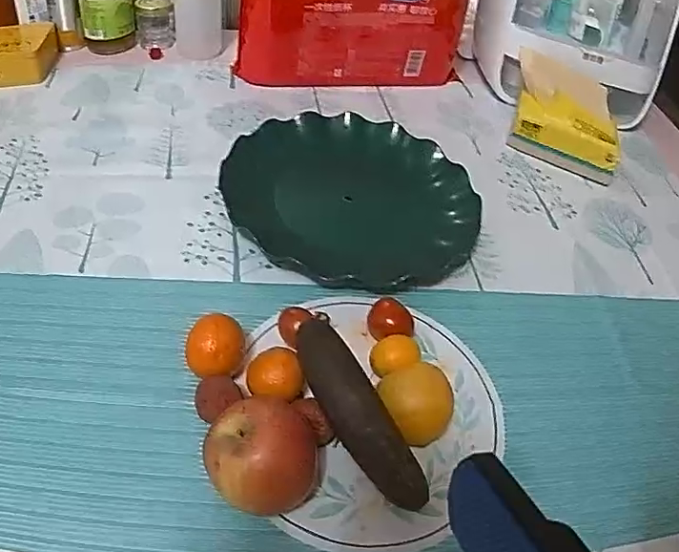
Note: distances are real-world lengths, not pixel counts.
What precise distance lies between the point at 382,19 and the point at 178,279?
1.317ft

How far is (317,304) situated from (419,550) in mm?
204

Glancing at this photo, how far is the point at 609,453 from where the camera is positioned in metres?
0.404

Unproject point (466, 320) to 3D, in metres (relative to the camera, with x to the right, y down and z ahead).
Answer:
(0.105, 0.035, 0.472)

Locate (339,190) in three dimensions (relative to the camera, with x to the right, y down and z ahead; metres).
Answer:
(0.001, -0.080, 0.549)

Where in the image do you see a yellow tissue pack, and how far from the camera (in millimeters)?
[563,126], 629 millimeters

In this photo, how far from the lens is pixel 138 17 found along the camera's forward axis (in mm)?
704

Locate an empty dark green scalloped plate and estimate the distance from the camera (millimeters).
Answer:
[351, 198], 545 millimeters

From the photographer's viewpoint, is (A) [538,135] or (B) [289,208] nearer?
(B) [289,208]

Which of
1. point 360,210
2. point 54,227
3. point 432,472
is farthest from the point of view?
point 360,210

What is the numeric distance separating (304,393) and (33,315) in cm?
21.5

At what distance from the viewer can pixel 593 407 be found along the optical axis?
1.414 ft

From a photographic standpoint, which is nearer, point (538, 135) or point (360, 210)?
point (360, 210)

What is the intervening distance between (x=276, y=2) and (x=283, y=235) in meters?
0.282

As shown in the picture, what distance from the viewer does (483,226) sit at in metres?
0.559

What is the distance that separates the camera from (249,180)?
1.733 ft

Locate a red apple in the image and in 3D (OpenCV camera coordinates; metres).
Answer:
(258, 456), at (-0.041, 0.097, 0.305)

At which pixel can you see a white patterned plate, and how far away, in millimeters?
(475, 397), 421 millimeters

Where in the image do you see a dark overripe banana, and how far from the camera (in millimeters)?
(357, 413), 340 millimeters

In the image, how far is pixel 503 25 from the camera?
669mm

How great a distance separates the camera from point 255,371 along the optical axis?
372mm

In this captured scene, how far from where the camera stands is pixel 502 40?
681 mm
